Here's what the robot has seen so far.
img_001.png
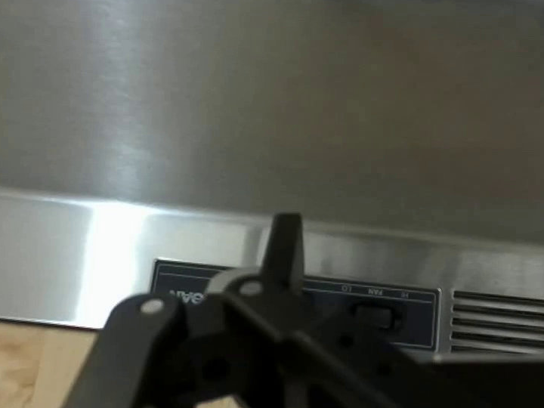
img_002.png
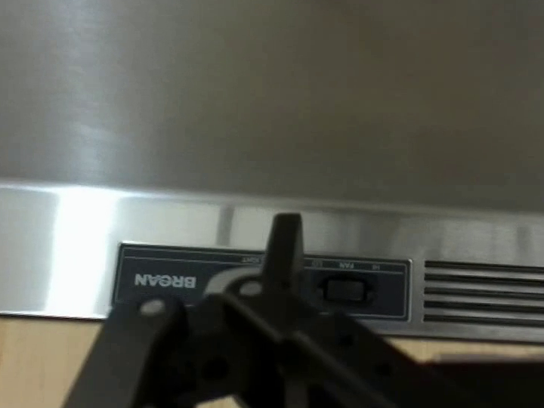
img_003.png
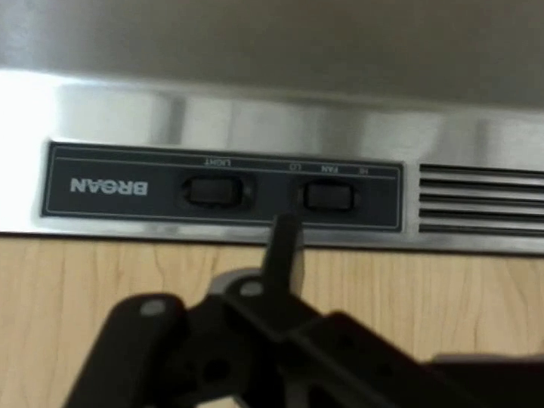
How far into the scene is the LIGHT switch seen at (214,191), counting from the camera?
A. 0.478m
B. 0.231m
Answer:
B. 0.231m
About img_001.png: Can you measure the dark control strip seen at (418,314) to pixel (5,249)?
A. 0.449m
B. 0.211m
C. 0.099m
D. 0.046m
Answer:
B. 0.211m
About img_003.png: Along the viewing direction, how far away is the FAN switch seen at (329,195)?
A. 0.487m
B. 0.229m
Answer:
B. 0.229m
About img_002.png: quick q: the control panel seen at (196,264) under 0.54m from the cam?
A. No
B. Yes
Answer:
B. Yes
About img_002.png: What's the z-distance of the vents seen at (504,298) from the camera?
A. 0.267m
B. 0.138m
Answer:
A. 0.267m
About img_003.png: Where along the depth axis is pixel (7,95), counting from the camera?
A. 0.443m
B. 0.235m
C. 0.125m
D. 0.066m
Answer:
B. 0.235m
